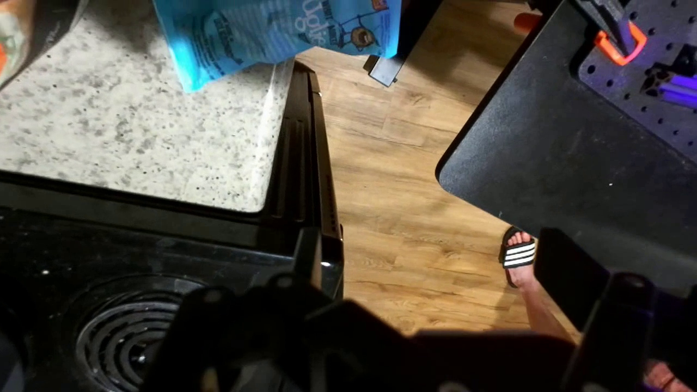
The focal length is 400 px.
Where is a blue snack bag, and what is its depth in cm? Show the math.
Position in the image: (228, 34)
Edges: (169, 46), (396, 46)
Span in the image = 396 - 169 = 227 px
Physical span: about 17.0 cm
Distance from the camera = focal length * physical span / span in the image = 400 * 17.0 / 227 = 30.0 cm
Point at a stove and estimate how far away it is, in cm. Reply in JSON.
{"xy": [110, 252], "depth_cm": 34.3}
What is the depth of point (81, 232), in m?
0.330
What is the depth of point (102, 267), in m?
0.351
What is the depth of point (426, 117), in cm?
129.3
